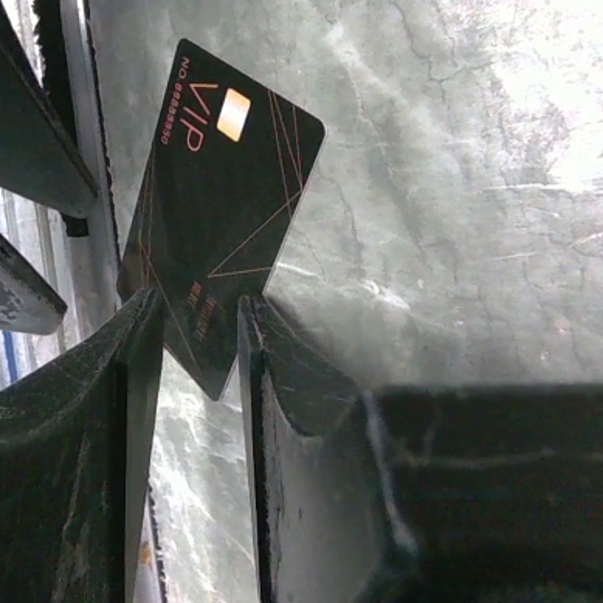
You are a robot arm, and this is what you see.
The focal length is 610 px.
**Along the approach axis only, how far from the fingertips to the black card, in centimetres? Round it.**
2 centimeters

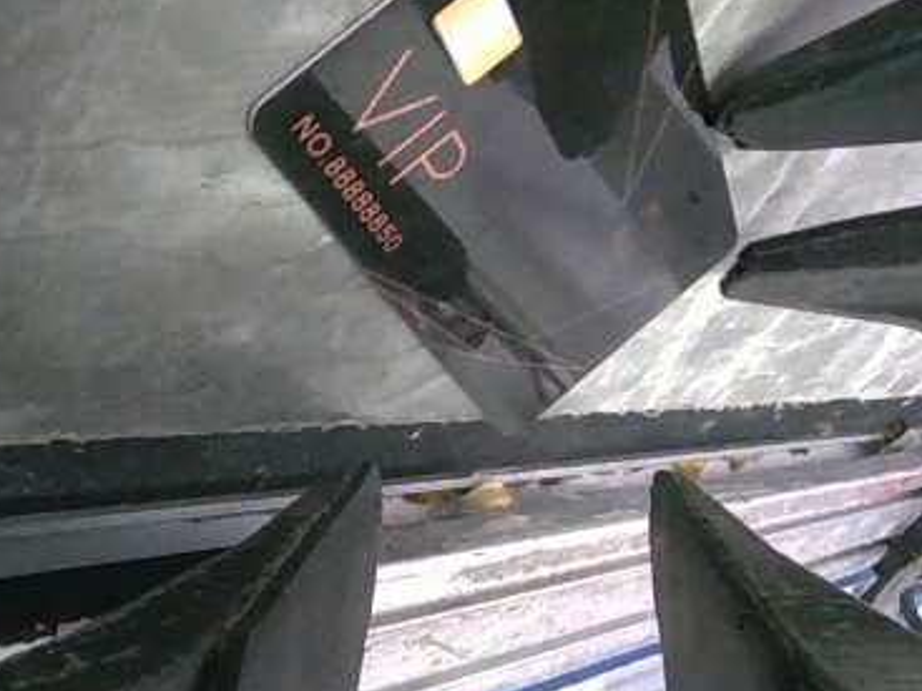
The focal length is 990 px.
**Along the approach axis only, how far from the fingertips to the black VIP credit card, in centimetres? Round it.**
2 centimeters

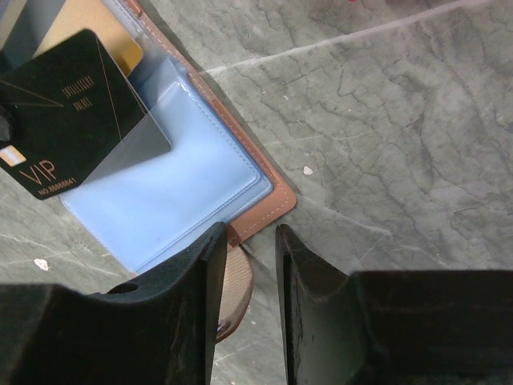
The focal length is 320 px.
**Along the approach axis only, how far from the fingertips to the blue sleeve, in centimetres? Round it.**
1 centimeter

